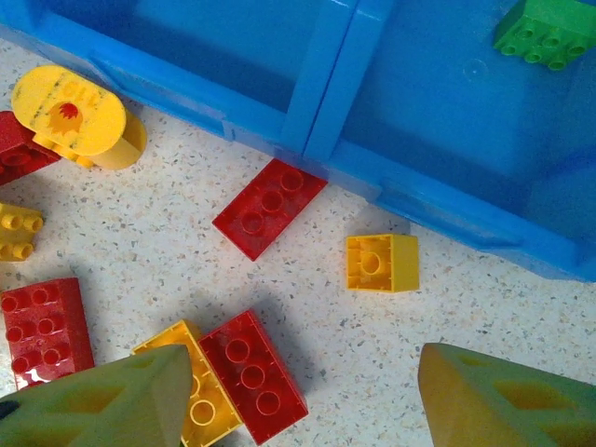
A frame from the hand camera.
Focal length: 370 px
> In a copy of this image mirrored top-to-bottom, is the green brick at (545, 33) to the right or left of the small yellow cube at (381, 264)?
Right.
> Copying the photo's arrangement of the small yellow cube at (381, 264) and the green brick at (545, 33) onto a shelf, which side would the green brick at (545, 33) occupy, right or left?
Right.
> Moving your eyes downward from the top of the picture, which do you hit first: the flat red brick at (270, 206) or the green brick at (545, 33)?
The green brick.
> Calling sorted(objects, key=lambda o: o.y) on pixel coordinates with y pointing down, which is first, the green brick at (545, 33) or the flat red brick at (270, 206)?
The green brick.
